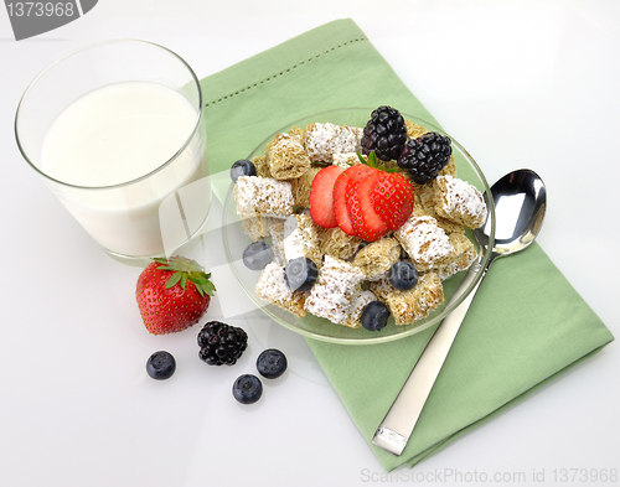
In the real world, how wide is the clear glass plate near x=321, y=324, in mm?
134 millimeters
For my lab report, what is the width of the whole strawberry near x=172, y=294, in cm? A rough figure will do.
4 centimeters
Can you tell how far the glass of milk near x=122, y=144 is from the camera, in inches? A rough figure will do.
17 inches
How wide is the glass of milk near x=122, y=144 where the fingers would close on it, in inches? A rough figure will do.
3 inches
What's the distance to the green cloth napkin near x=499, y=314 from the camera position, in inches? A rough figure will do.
18 inches
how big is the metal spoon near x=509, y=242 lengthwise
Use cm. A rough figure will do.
16 centimeters
